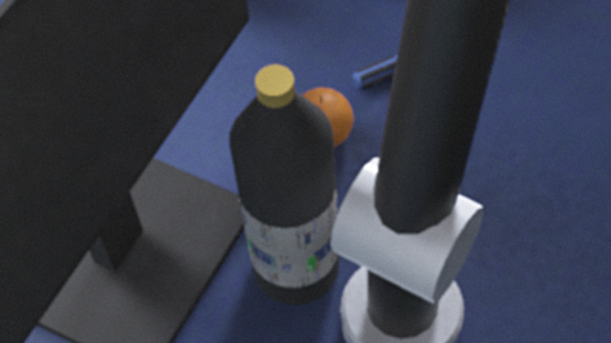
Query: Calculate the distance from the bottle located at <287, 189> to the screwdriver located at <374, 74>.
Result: 13.6 inches
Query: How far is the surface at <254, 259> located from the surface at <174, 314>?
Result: 4.1 inches
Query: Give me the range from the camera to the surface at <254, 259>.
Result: 41.9 inches
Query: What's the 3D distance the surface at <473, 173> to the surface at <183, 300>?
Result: 13.2 inches
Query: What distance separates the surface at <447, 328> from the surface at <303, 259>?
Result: 6.0 inches
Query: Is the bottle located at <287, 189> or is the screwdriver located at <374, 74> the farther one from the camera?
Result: The screwdriver
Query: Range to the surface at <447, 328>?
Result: 41.2 inches
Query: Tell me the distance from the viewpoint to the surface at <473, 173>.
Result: 46.5 inches
